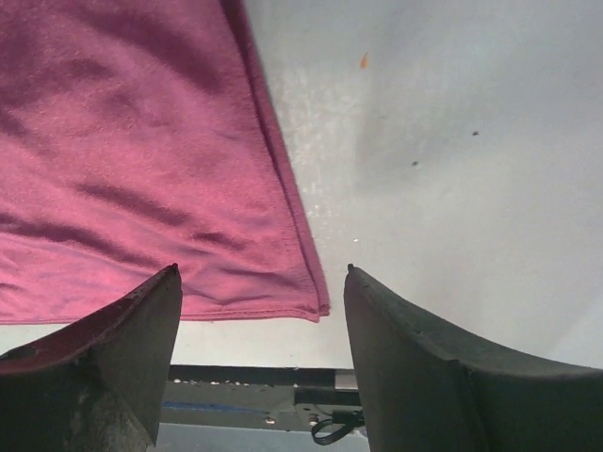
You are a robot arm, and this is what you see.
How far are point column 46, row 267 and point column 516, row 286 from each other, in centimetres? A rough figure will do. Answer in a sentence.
The distance is about 25 centimetres.
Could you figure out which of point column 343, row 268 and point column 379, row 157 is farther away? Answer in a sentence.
Point column 343, row 268 is the farther one.
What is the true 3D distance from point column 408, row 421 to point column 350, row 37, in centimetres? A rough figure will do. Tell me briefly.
Roughly 10 centimetres in a straight line.
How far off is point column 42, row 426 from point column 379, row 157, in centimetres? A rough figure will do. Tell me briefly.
~12 centimetres
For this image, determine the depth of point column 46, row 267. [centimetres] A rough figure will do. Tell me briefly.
Roughly 21 centimetres from the viewpoint.
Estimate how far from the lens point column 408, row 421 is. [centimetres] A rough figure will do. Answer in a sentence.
I'd say 9 centimetres.
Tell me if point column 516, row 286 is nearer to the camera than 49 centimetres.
yes
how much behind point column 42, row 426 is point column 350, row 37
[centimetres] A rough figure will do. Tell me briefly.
Something like 6 centimetres.
